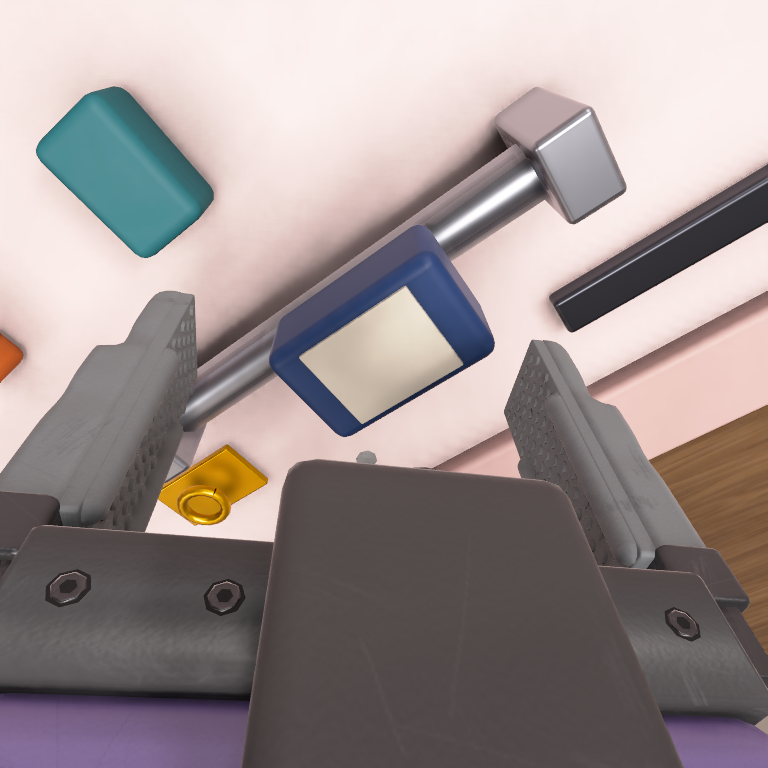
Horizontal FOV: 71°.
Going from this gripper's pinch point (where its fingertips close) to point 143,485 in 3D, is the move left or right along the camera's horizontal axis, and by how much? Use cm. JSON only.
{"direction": "left", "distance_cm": 4.5}

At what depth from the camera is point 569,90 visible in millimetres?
240

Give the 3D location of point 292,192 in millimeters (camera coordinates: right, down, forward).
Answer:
(-45, -93, 261)

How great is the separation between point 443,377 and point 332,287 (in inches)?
2.05

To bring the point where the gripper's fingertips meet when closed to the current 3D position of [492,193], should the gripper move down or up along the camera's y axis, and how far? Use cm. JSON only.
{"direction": "up", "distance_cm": 6.8}

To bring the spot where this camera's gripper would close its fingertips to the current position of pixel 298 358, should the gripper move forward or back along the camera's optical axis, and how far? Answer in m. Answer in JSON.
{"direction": "forward", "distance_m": 0.025}

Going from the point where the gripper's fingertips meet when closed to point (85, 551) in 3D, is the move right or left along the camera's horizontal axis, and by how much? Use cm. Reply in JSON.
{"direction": "left", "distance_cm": 3.1}

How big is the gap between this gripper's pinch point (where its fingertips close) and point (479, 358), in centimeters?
4.8

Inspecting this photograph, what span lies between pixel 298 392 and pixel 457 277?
0.069 m

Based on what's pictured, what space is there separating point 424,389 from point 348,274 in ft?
0.164

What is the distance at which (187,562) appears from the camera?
2.66 inches

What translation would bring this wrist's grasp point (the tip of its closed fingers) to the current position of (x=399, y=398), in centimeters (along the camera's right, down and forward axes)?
(1.2, 1.3, 3.4)

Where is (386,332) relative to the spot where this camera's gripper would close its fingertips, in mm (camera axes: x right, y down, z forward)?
(7, -9, 19)

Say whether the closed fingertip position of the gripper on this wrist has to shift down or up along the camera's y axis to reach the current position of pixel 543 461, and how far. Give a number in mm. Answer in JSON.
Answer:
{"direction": "down", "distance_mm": 28}

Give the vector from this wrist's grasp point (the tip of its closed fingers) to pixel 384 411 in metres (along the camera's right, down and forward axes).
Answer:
(0.006, 0.018, 0.039)

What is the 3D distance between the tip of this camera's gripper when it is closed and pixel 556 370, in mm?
55

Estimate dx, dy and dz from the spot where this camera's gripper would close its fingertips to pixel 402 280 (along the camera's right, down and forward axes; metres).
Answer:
(0.012, -0.025, 0.011)

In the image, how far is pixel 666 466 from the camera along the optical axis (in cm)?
145.3

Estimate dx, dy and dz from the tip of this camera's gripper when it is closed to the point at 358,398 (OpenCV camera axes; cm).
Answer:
(-0.3, 1.3, 3.3)

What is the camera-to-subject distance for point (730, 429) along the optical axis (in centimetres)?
138.6
